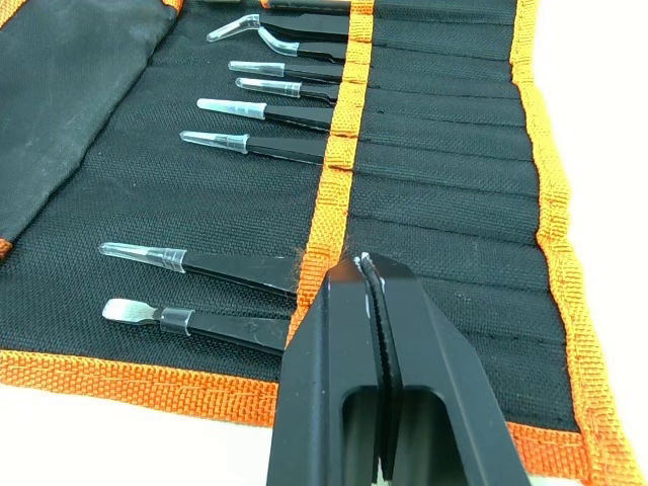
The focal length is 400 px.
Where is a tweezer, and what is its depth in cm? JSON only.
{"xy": [316, 118], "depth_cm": 13.6}
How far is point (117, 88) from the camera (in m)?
0.148
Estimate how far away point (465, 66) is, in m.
0.153
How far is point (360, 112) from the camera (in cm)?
13.9
